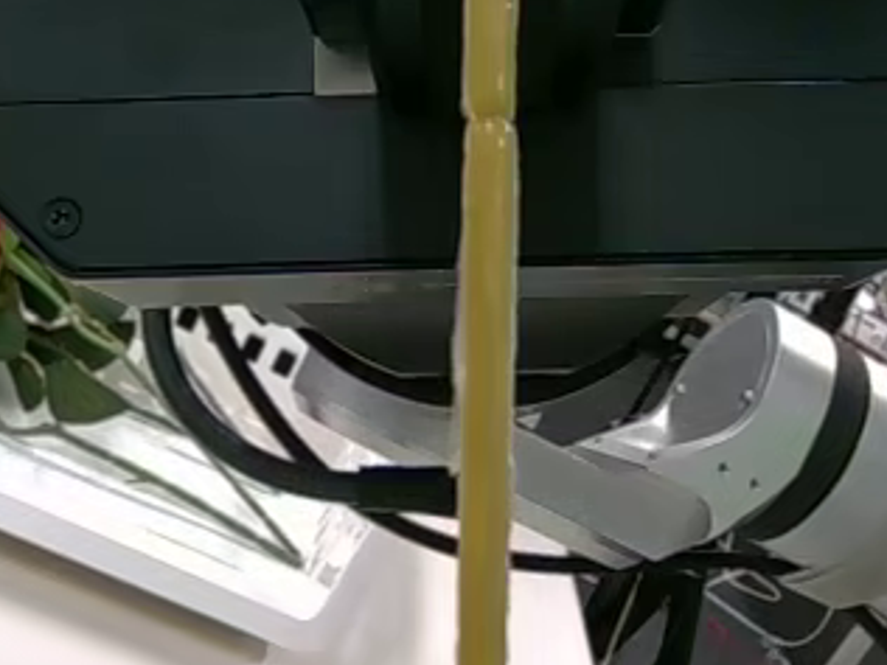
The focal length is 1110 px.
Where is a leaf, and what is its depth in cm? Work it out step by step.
Position in the image: (68, 394)
Endpoints: (64, 421), (95, 378)
Span in pixels = sqrt((95 - 64)**2 + (421 - 378)**2) = 53 px
Physical span ~ 3.0 cm
Depth = focal length * physical span / span in pixels = 1110 * 3.0 / 53 = 62.8 cm
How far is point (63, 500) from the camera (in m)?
0.621
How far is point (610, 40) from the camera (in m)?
0.107
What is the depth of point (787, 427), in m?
0.296
